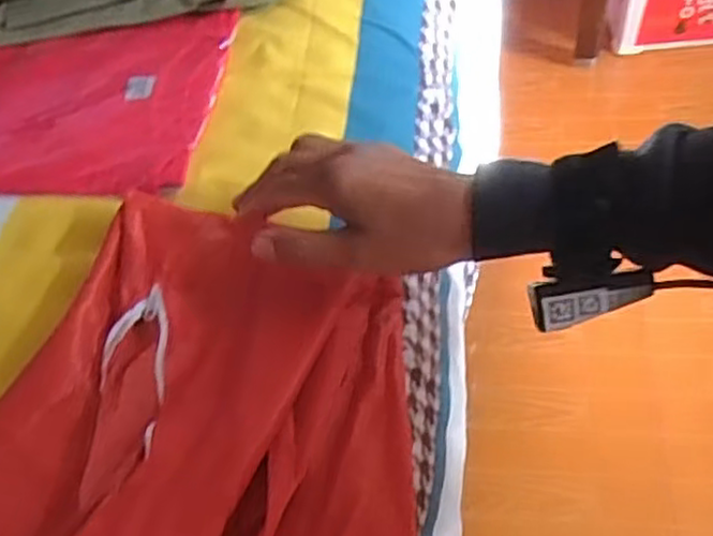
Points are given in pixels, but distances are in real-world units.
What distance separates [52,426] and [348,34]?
407 mm

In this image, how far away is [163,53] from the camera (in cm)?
65.0

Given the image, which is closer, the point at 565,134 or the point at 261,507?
the point at 261,507

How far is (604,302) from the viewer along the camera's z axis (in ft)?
1.415

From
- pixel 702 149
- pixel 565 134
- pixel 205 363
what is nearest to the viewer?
pixel 702 149

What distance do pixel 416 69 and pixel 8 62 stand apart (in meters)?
0.344

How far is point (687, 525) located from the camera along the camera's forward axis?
90.5 centimetres

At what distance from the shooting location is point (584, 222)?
40.7 cm

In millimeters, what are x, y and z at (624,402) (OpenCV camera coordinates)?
(364, 183, 1006)

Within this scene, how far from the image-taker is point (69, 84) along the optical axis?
25.00 inches

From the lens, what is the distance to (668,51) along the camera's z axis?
139.5 cm

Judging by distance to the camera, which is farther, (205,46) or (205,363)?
(205,46)

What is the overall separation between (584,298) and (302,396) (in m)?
0.181

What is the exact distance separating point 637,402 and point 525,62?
2.299ft

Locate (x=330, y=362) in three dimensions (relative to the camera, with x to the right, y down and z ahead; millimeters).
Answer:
(-16, 61, 488)

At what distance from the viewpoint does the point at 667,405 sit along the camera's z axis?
100.0 cm

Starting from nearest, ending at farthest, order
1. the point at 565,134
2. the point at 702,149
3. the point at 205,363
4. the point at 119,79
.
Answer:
the point at 702,149 < the point at 205,363 < the point at 119,79 < the point at 565,134

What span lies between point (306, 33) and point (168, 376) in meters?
0.343

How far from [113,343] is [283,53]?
0.308m

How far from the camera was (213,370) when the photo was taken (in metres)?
0.467

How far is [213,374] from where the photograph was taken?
1.525 ft

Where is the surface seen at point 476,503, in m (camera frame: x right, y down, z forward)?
(0.152, 0.296, 0.943)
